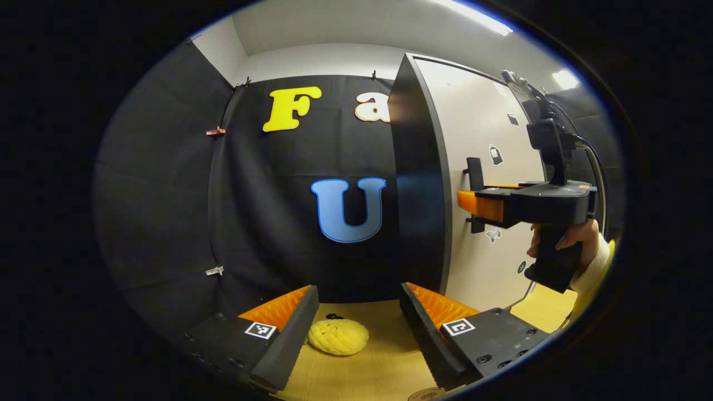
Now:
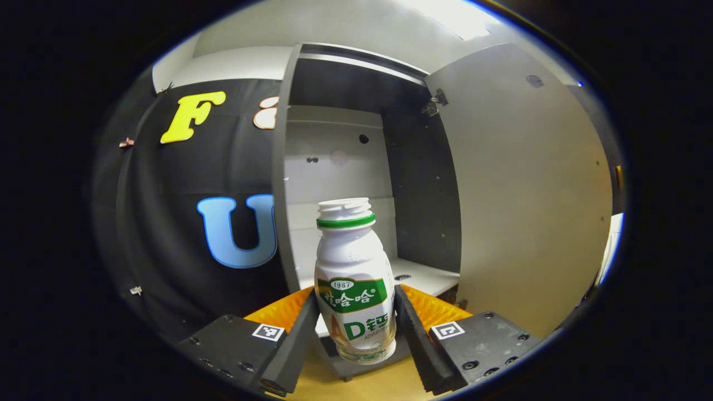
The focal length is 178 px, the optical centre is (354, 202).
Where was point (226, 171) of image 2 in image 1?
[337, 157]
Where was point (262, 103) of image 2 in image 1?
[358, 98]
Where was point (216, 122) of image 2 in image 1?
[318, 114]
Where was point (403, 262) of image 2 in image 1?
hidden
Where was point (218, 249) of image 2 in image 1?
[328, 226]
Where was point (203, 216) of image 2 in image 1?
[317, 196]
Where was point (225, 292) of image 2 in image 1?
[325, 263]
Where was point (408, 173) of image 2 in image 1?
hidden
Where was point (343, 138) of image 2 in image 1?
hidden
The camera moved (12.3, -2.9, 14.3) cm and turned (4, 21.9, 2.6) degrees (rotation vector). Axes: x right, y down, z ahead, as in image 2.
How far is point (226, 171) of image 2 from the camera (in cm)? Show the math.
Match in image 1: (337, 157)
Lens distortion: too large to triangulate
Depth ≈ 53.2 cm
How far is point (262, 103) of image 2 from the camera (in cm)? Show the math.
Match in image 1: (358, 98)
Lens distortion: too large to triangulate
Depth ≈ 63.6 cm
